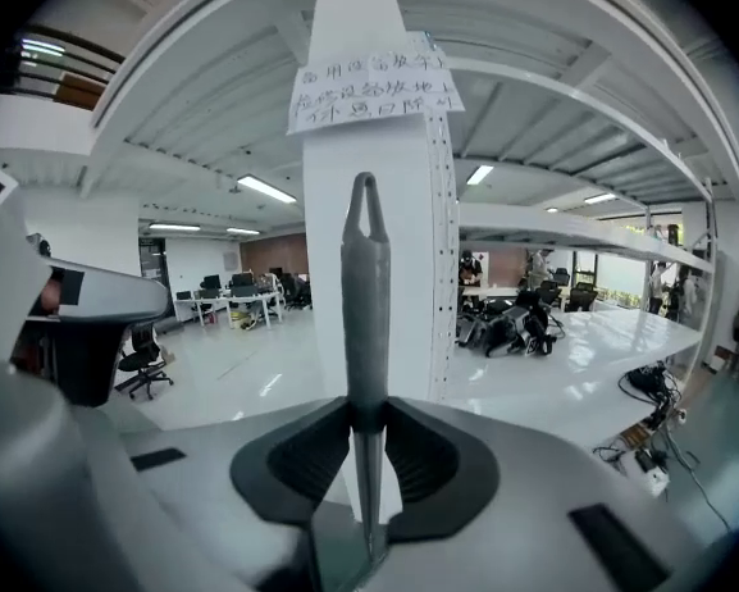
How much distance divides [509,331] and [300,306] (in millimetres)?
5812

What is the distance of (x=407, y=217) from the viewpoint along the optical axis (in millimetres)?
287

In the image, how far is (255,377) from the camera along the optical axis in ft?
7.067

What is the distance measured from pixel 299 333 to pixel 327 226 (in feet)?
12.242

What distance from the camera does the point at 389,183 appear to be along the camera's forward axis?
281mm

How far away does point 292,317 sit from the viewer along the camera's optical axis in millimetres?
4804

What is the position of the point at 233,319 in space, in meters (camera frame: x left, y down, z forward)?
(3.250, 0.544, 4.014)

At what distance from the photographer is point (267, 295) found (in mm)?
3837

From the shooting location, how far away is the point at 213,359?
250.4cm

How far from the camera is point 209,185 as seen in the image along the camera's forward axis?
206.7 centimetres

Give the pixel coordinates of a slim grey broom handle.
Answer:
(364, 290)

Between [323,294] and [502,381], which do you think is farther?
[502,381]

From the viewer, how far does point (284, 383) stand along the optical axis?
2074 millimetres

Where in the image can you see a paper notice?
[374, 89]

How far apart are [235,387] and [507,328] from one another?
2.668 meters

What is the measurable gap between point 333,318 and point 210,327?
5.423 m

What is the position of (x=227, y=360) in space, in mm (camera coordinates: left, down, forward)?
(2232, 997, 2510)

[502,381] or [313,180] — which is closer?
[313,180]

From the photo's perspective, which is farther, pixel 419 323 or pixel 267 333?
pixel 267 333

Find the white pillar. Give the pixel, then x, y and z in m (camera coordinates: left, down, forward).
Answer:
[416,250], at (-0.075, -0.072, 0.295)
